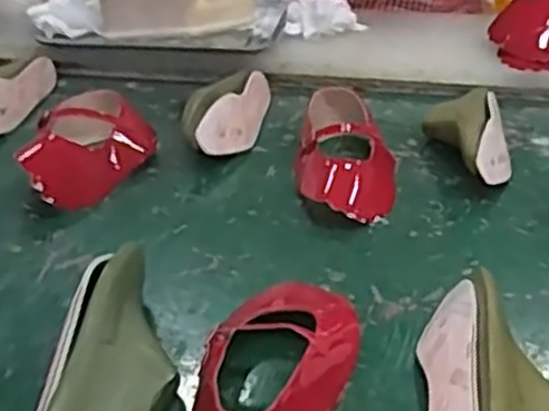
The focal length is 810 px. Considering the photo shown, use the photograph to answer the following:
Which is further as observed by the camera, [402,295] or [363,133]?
[363,133]

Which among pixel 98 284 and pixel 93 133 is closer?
pixel 98 284

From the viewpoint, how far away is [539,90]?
123.3 cm

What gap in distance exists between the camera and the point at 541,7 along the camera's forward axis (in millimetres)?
1282

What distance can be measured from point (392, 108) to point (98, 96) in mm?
438

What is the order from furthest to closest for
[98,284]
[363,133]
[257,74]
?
[257,74], [363,133], [98,284]

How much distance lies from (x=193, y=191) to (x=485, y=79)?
0.510m

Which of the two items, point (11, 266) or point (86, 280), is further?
point (11, 266)

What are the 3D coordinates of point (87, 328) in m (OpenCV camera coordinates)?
(-0.161, 0.107, 0.724)

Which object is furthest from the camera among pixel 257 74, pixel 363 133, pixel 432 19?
pixel 432 19

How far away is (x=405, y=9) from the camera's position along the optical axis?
147.5 centimetres

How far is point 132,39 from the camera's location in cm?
136.3

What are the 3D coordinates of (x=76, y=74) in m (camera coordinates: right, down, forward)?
(-0.334, -0.224, 1.421)

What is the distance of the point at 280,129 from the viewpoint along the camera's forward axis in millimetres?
1198

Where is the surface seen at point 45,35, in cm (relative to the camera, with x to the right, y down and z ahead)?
(-37.8, -28.4, 139.7)

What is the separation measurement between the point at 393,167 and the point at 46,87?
579mm

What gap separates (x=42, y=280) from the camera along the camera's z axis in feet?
2.997

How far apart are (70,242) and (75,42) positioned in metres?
0.540

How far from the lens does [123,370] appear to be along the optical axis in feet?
2.235

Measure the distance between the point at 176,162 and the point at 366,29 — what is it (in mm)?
483

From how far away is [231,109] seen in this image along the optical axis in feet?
3.680

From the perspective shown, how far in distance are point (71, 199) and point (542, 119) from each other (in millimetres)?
693

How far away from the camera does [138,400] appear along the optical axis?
26.61 inches
